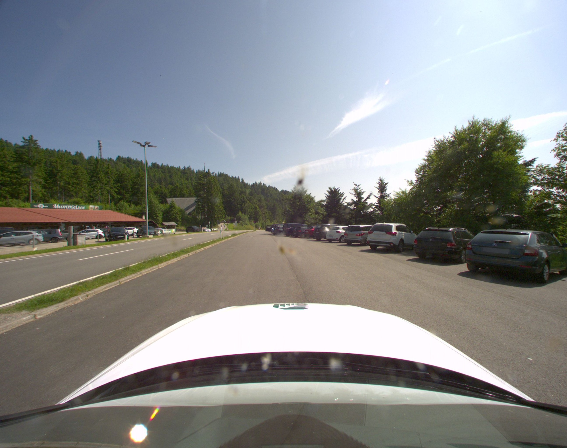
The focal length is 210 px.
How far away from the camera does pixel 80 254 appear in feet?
38.6

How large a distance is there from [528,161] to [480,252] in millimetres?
13878

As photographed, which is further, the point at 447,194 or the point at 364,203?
the point at 364,203

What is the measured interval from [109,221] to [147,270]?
55.9 meters

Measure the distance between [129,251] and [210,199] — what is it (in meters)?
66.2

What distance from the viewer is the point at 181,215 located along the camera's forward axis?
70914 millimetres

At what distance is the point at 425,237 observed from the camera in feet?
30.5

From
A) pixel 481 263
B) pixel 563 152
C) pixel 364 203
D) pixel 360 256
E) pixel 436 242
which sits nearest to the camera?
pixel 481 263

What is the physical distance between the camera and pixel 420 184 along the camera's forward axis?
59.1ft

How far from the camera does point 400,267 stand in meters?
7.56

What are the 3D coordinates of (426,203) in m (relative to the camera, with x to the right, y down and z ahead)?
(11.92, -1.66, 18.18)

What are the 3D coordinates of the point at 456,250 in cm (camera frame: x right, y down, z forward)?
(682, 109, 857)

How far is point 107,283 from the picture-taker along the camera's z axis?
17.1 feet

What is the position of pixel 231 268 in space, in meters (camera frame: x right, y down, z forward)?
(-1.98, 1.58, 7.45)

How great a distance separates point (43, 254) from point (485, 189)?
27.1 metres

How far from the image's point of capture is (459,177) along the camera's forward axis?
14.5 meters

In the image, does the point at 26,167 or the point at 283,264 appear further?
the point at 26,167

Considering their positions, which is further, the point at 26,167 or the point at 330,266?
the point at 26,167

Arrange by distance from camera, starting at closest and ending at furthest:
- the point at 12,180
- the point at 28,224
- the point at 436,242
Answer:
the point at 436,242, the point at 28,224, the point at 12,180

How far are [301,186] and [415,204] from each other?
2560 centimetres

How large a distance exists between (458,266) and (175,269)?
10.3 meters

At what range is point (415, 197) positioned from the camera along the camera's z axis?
17.5m

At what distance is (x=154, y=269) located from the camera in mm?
7258
